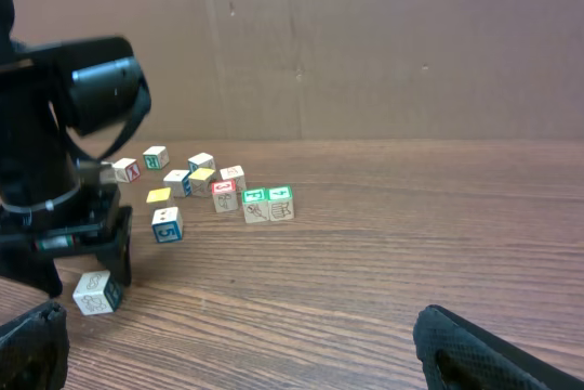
(1) Sweeping across the image from its left edge, which of the pale picture cube at (97, 293) or the green-faced cube at (256, 215) would the gripper draw level with first?
Solution: The pale picture cube
(2) If the pale picture cube at (97, 293) were slid sideways to the farther side edge of the photo, which edge would it reach, left or right?
Solution: Right
